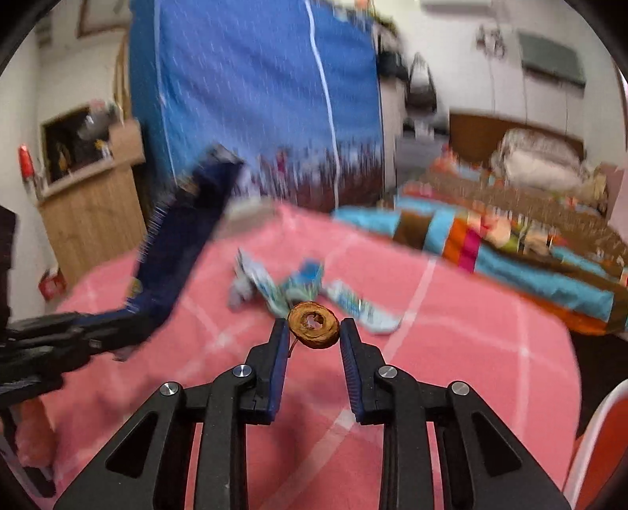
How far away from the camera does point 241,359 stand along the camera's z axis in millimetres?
149

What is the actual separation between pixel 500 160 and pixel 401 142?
0.866 meters

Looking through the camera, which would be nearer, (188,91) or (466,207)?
(188,91)

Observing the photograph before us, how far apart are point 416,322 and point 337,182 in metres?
1.163

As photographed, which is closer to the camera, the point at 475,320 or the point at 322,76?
the point at 475,320

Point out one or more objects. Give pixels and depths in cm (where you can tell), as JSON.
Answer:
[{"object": "wooden cabinet", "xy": [92, 220]}, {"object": "striped cover", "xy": [511, 244], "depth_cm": 40.6}, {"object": "brown ring-shaped scrap", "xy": [313, 323]}, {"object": "blue bag", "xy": [183, 244], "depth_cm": 11.3}]

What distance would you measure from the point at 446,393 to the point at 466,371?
0.088 meters

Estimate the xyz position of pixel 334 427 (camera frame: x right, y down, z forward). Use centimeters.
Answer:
(1.1, 8.8, 10.2)

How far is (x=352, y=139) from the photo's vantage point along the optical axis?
4.144ft

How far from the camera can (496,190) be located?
1.022 metres

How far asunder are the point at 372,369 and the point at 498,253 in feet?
1.608

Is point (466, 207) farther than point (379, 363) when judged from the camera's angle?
Yes

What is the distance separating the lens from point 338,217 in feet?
1.967

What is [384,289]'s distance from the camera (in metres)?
0.212

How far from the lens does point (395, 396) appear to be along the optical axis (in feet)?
0.198

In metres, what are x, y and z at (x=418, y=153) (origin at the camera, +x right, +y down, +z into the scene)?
(0.878, -0.852, 1.787)

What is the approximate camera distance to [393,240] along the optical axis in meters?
0.505

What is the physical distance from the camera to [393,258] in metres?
0.259
